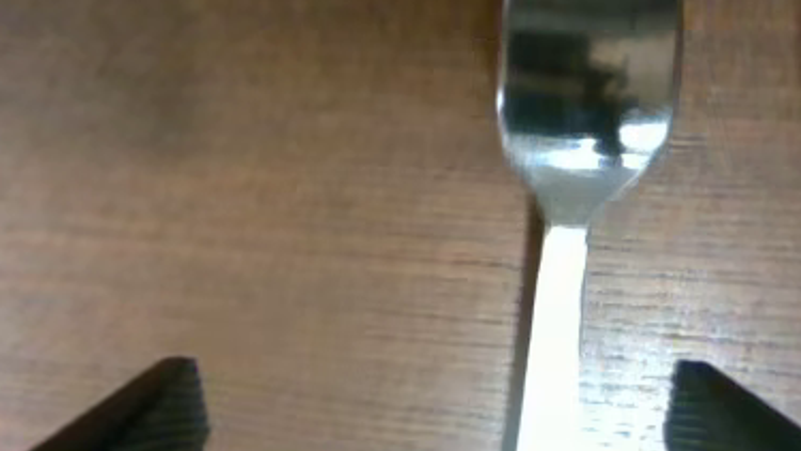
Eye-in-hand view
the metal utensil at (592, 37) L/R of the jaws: right
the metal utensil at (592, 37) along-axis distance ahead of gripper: 2.9 centimetres
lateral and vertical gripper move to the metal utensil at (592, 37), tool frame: 2.5 centimetres right, 4.2 centimetres up
